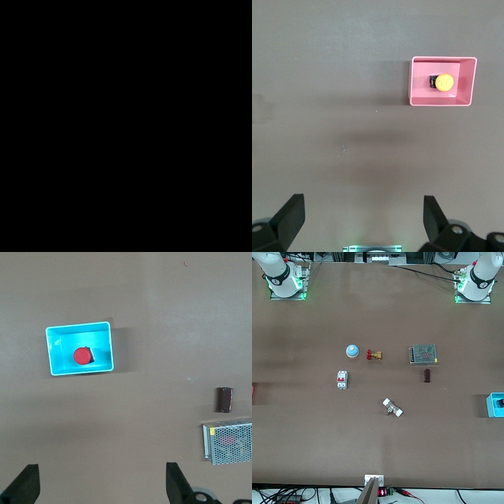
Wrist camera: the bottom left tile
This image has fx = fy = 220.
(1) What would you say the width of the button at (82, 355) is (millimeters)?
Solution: 43 mm
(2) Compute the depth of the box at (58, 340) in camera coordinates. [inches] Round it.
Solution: 21 in
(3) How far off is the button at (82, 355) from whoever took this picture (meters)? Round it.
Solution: 0.47 m
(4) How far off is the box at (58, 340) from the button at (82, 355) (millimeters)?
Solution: 101 mm
